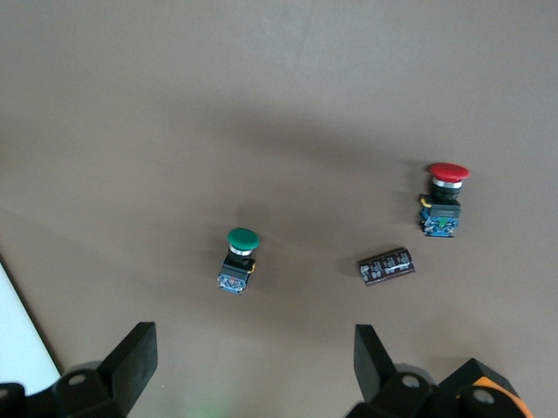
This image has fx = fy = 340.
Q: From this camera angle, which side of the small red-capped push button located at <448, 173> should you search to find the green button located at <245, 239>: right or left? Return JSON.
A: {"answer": "left"}
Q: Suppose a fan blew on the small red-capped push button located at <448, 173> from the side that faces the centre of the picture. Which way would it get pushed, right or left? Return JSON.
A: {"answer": "right"}
